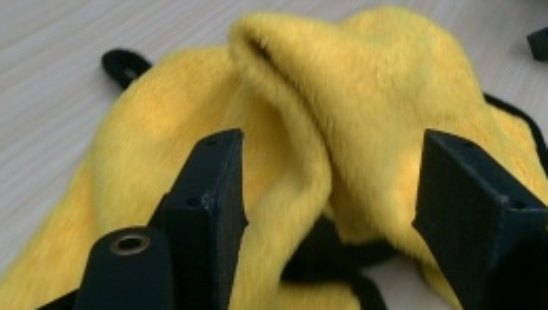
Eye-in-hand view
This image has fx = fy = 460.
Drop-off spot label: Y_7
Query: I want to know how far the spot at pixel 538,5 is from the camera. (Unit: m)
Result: 0.322 m.
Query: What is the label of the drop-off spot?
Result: The drop-off spot's label is Y_7.
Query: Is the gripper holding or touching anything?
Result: The jaws are open and not gripping anything, though they are close to the yellow cloth and it's unclear whether they touch it.
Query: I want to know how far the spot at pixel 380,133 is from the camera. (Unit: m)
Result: 0.170 m.
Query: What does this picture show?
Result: A crumpled yellow cloth with black edging lies on a pale surface in front of a black gripper.
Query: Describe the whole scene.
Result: A fluffy yellow cloth with black trim is bunched up on a light, wood-grained surface. The two black jaws of a gripper reach in from the bottom of the view, open on either side of a fold in the cloth. Part of a dark object shows at the upper right edge.
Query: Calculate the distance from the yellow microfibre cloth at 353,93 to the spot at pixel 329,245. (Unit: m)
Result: 0.067 m.
